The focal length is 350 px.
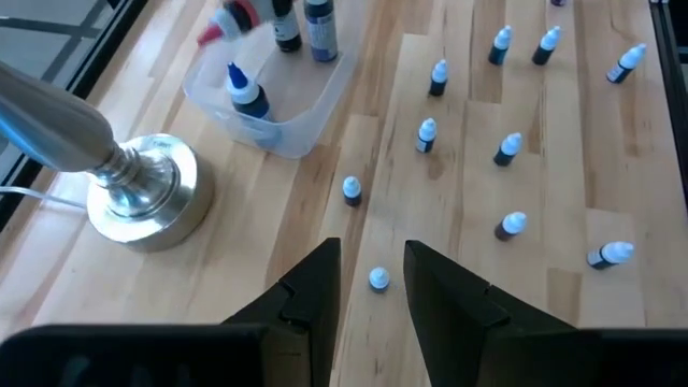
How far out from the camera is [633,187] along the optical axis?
0.370m

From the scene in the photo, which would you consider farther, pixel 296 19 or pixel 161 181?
pixel 296 19

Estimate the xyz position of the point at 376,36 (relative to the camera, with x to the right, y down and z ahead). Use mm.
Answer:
(42, -227, 488)

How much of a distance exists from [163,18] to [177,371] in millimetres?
636

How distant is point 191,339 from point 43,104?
0.278 m

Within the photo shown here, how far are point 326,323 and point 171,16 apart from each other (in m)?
0.615

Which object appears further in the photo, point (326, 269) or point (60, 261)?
point (60, 261)

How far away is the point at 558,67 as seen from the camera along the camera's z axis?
445 mm

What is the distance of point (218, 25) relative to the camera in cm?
32.9

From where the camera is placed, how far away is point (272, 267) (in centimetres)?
36.1

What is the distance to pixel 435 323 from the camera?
0.081 m

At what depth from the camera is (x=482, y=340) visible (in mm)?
61

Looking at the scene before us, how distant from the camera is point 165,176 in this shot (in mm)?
357

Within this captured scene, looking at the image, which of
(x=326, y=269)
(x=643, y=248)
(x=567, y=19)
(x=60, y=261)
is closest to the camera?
(x=326, y=269)

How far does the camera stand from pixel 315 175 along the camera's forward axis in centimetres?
40.3

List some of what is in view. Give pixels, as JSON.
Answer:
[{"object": "clear plastic tub", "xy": [269, 102]}]

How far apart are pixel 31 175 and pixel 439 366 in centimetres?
53.9

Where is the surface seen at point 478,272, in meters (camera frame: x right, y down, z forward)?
(0.132, 0.075, 0.346)
